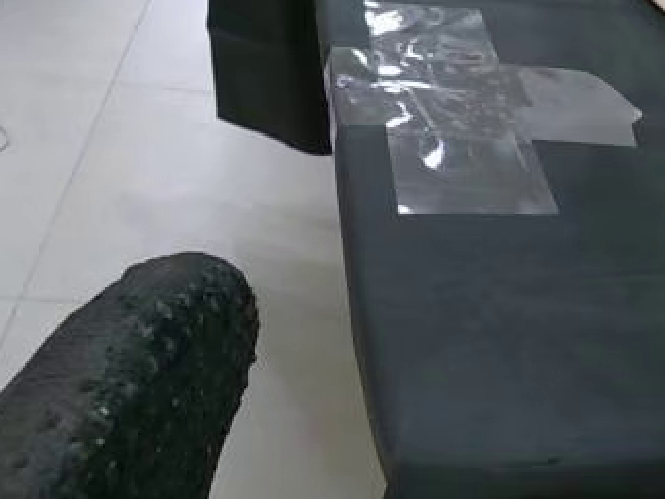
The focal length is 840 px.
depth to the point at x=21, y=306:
1.139 m.
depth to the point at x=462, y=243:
0.261 m.
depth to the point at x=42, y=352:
0.080 m.
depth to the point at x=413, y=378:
0.222 m.
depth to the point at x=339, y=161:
0.299 m.
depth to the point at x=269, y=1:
0.921 m.
